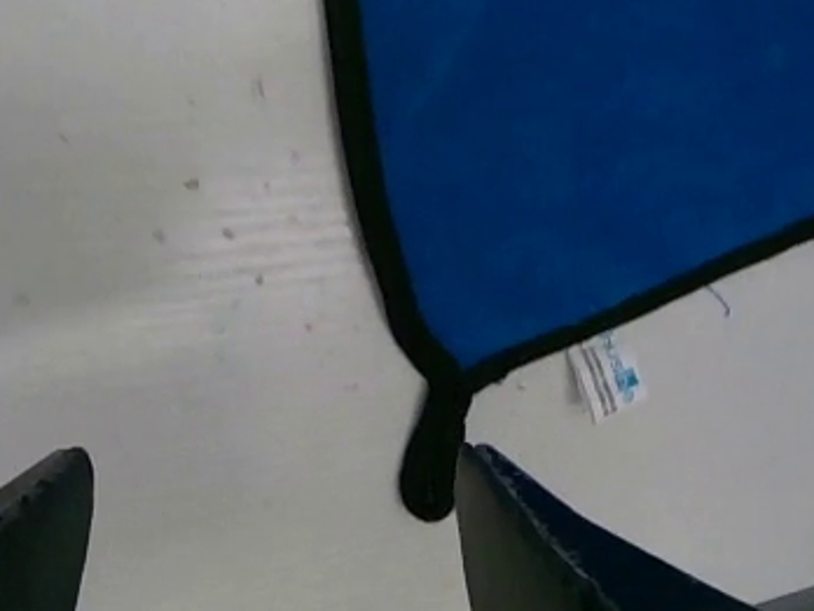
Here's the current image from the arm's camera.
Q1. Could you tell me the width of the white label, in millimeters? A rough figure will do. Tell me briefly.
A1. The white label: about 21 mm.

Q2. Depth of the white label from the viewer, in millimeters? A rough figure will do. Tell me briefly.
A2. Maybe 296 mm.

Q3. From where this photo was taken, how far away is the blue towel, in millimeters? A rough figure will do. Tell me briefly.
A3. 264 mm, roughly.

